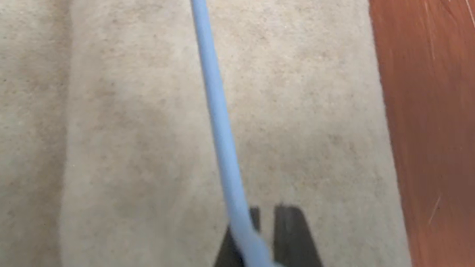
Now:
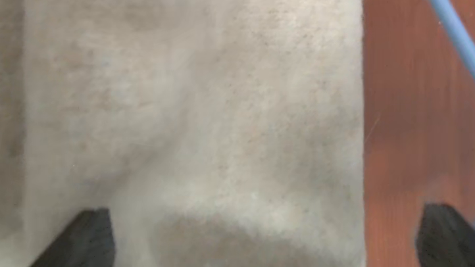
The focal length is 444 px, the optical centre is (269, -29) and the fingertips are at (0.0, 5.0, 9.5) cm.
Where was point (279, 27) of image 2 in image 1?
[285, 85]
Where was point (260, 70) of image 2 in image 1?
[270, 125]
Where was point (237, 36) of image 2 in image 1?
[246, 92]
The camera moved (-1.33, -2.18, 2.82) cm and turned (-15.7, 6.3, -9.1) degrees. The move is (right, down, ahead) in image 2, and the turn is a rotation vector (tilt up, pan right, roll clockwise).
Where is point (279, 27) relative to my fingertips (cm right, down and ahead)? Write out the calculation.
Same point in image 1: (285, 85)
Lens distortion: small, but non-square pixels can throw off triangulation
Depth by eye ≈ 16.2 cm
Right of the camera ≈ 0.3 cm
Down from the camera ≈ 1.9 cm
From the fingertips = (right, down, depth) - fingertips = (0.3, 1.9, 16.2) - (0.0, 5.0, 9.5) = (0.3, -3.1, 6.7) cm
Is that point where the fingertips would close? no
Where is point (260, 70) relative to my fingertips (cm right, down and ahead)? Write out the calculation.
Same point in image 1: (270, 125)
Lens distortion: small, but non-square pixels can throw off triangulation
Depth by eye ≈ 15.4 cm
Right of the camera ≈ -0.3 cm
Down from the camera ≈ 3.2 cm
From the fingertips = (right, down, depth) - fingertips = (-0.3, 3.2, 15.4) - (0.0, 5.0, 9.5) = (-0.3, -1.8, 5.9) cm
Is that point where the fingertips would close? no
